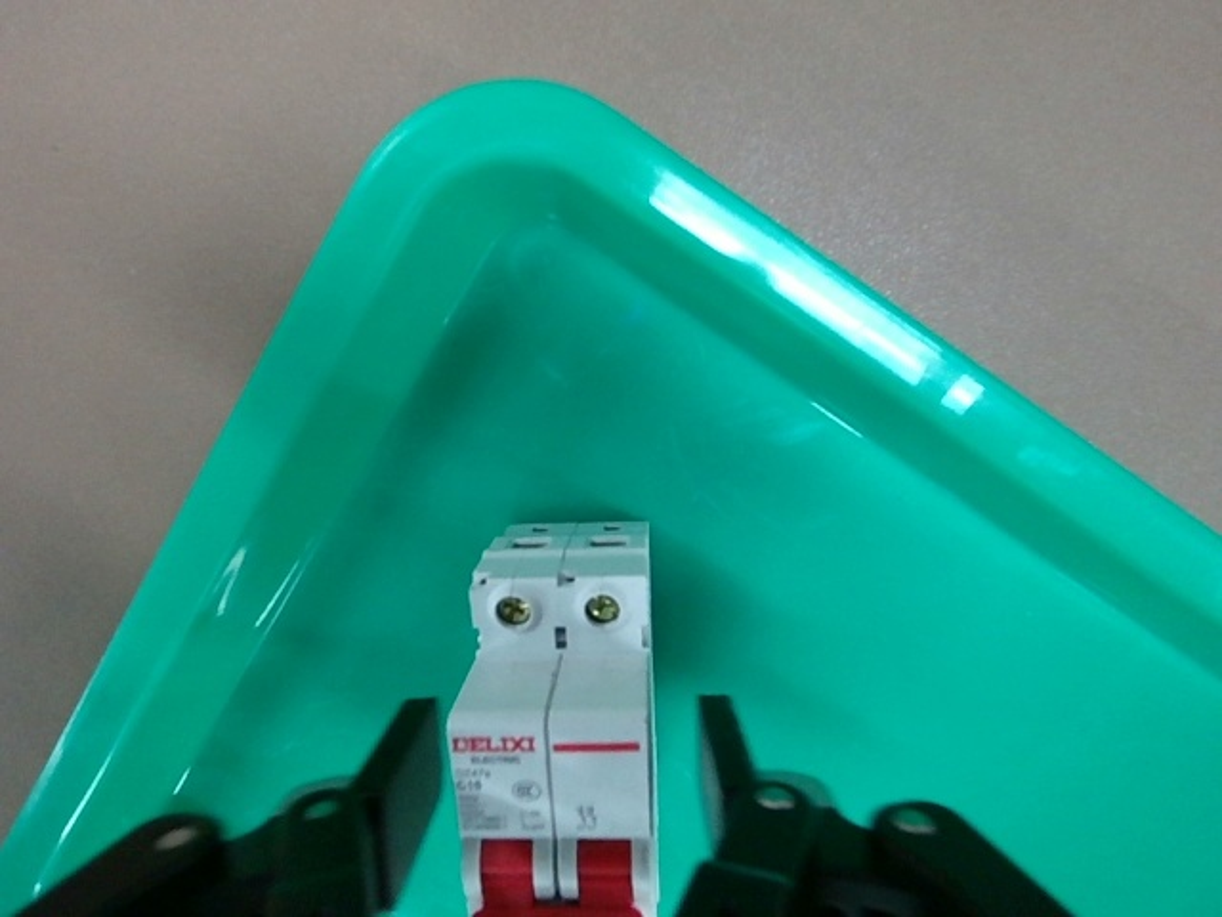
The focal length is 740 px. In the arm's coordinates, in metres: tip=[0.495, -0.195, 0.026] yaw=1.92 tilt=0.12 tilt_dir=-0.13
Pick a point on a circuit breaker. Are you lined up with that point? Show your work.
Circuit breaker: pixel (558, 734)
Spot straight below the gripper: (567, 730)
Error right in the picture ≈ 0.002 m
Error up in the picture ≈ 0.017 m
Picture right, in the arm's axes = (cos(yaw), sin(yaw)) = (cos(1.92), sin(1.92)) = (-0.342, 0.940)
Picture up, in the arm's axes = (-sin(yaw), cos(yaw)) = (-0.940, -0.342)
Move = error right · picture right + error up · picture up = 0.002 · (-0.342, 0.940) + 0.017 · (-0.940, -0.342) = (-0.017, -0.004) m
Goal = tip + move = (0.495, -0.195) + (-0.017, -0.004) = (0.478, -0.199) m
Distance to move = √((-0.017)² + (-0.004)²) = 0.017 m
Lined up (within 0.02 m)? 0.017 < 0.02, so yes
